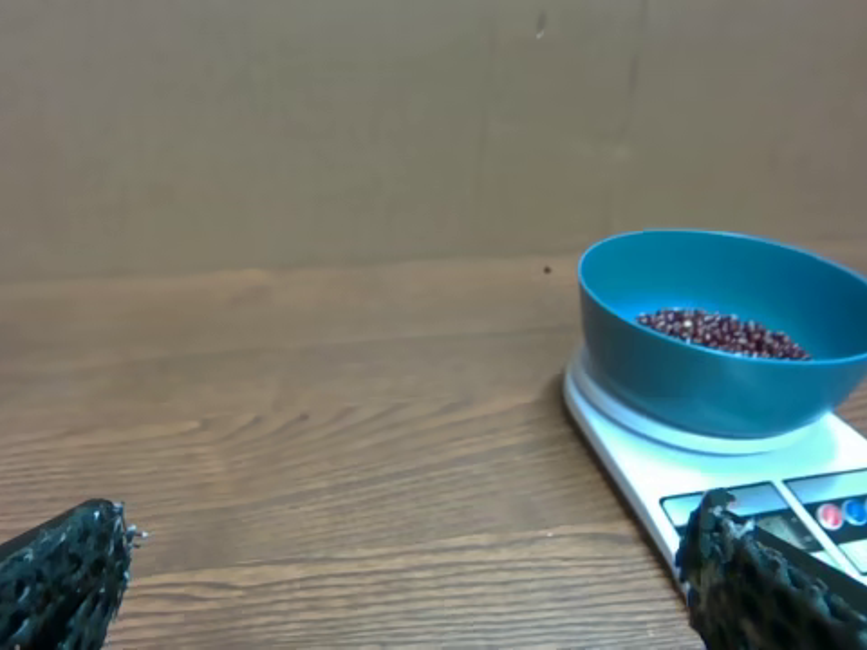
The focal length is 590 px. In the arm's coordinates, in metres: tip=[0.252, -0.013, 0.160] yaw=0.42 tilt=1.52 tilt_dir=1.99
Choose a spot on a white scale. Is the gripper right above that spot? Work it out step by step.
White scale: pixel (822, 490)
Spot straight below the gripper: below the image
Error right in the image ≈ 0.222 m
Error up in the image ≈ 0.163 m
Image right, in the arm's axes = (cos(yaw), sin(yaw)) = (cos(0.42), sin(0.42)) = (0.913, 0.408)
Image up, in the arm's axes = (-sin(yaw), cos(yaw)) = (-0.408, 0.913)
Move = error right × image right + error up × image up = 0.222 × (0.913, 0.408) + 0.163 × (-0.408, 0.913) = (0.136, 0.239) m
Target = tip + move = (0.252, -0.013) + (0.136, 0.239) = (0.388, 0.226) m
Distance to move = √(0.136² + 0.239²) = 0.275 m
Lined up (within 0.02 m)? 0.275 ≥ 0.02, so no
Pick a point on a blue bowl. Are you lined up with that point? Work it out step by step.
Blue bowl: pixel (719, 394)
Spot straight below the gripper: below the image
Error right in the image ≈ 0.154 m
Error up in the image ≈ 0.171 m
Image right, in the arm's axes = (cos(yaw), sin(yaw)) = (cos(0.42), sin(0.42)) = (0.913, 0.408)
Image up, in the arm's axes = (-sin(yaw), cos(yaw)) = (-0.408, 0.913)
Move = error right × image right + error up × image up = 0.154 × (0.913, 0.408) + 0.171 × (-0.408, 0.913) = (0.071, 0.219) m
Target = tip + move = (0.252, -0.013) + (0.071, 0.219) = (0.323, 0.206) m
Distance to move = √(0.071² + 0.219²) = 0.230 m
Lined up (within 0.02 m)? 0.230 ≥ 0.02, so no
